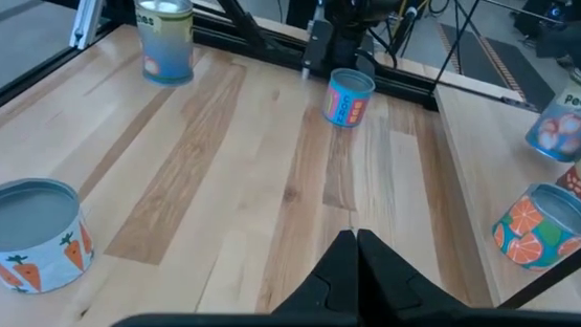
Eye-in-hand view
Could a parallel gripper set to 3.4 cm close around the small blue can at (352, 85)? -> no
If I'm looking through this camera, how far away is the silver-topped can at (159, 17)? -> I'd say 41.0 cm.
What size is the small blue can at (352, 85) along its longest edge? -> About 8.6 cm, I think.
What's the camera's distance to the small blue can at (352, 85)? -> 50.7 cm.
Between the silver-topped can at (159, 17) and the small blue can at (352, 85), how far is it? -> 26.8 cm
